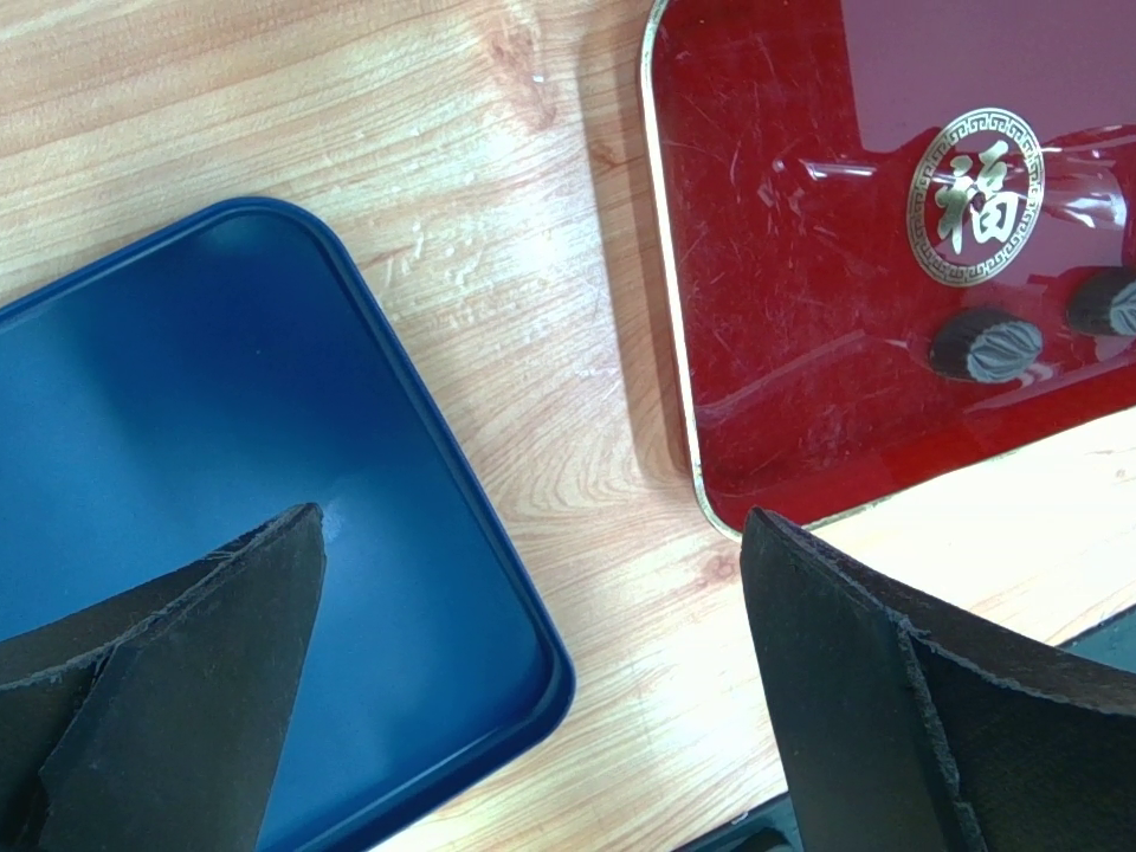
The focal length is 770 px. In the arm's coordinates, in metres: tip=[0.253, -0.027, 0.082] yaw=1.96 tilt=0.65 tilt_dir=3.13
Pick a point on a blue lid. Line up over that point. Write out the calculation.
Blue lid: at (122, 479)
Spot straight below the gripper: (457, 429)
Gap right in the image ≈ -0.087 m
Gap up in the image ≈ -0.007 m
Image right, in the arm's axes = (cos(yaw), sin(yaw)) = (cos(1.96), sin(1.96)) = (-0.379, 0.925)
Image up, in the arm's axes = (-sin(yaw), cos(yaw)) = (-0.925, -0.379)
Move = gap right × image right + gap up × image up = -0.087 × (-0.379, 0.925) + (-0.007) × (-0.925, -0.379) = (0.039, -0.078) m
Goal = tip + move = (0.253, -0.027) + (0.039, -0.078) = (0.292, -0.105) m
Distance to move = √(0.039² + (-0.078)²) = 0.087 m
Lined up before the move (within 0.02 m)? 0.087 ≥ 0.02, so no
